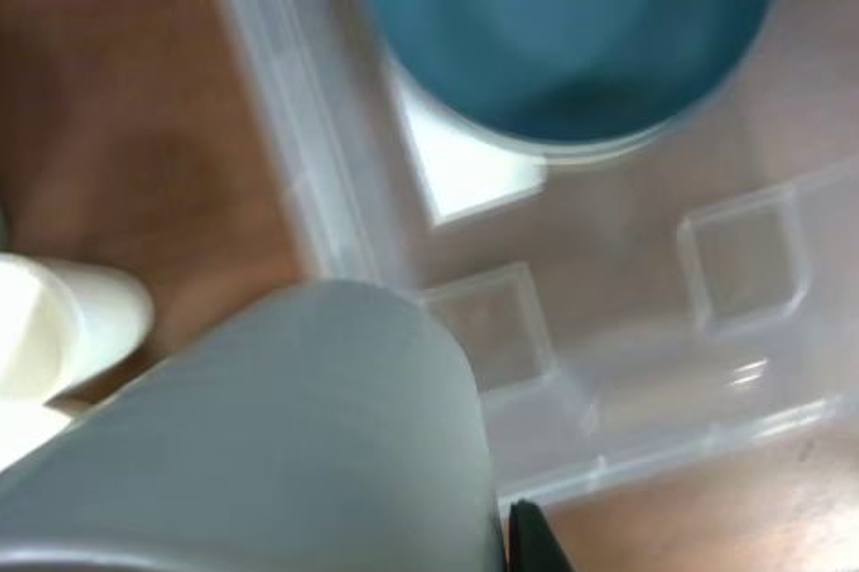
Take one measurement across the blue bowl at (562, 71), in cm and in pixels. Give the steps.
Actual size: about 15.9 cm
Edge pixels: (408, 73), (729, 73)
Size in pixels = 729 - 408 = 321 px
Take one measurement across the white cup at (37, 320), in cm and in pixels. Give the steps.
Actual size: about 7.4 cm
Edge pixels: (33, 261), (44, 401)
Size in pixels = sqrt((44 - 33)^2 + (401 - 261)^2) = 140 px
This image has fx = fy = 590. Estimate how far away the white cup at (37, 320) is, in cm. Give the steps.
Depth = focal length * actual size / size in pixels = 590 * 7.4 / 140 = 31.2 cm
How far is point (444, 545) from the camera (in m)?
0.074
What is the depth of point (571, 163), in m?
0.364
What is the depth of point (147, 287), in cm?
37.0
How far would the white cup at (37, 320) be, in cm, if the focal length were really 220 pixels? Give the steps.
Depth = focal length * actual size / size in pixels = 220 * 7.4 / 140 = 11.6 cm
